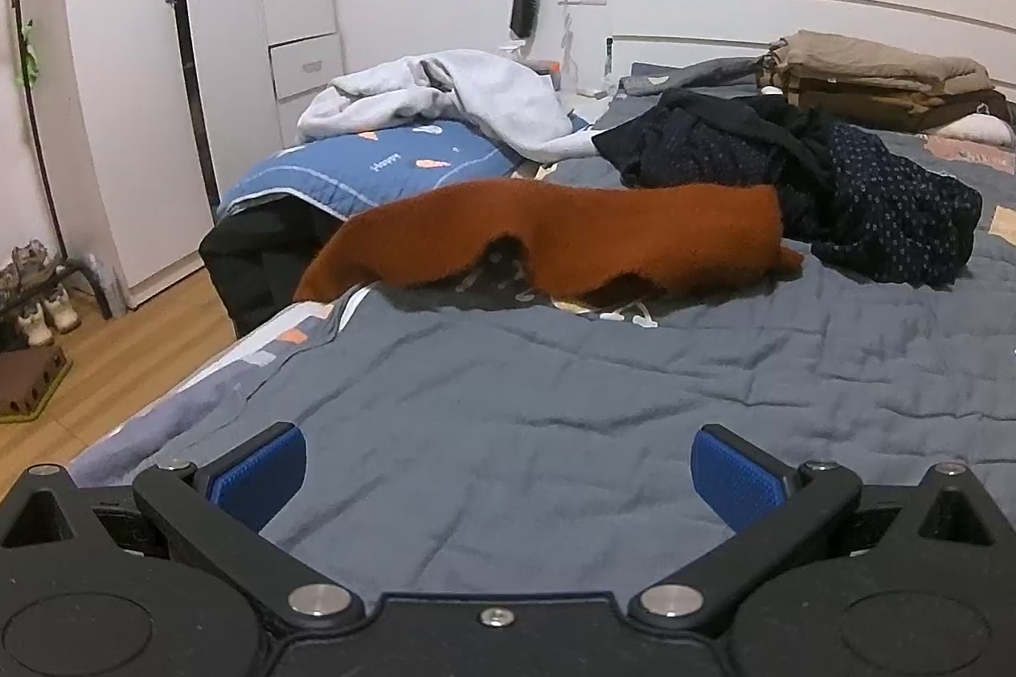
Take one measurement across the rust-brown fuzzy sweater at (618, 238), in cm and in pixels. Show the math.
Actual size ≈ 43.7 cm
Edge pixels: (330, 240), (780, 237)
Size in the image = √((780 − 330)² + (240 − 237)²) = 450 px
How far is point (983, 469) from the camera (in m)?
0.313
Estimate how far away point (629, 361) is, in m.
0.474
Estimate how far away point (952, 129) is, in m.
1.094
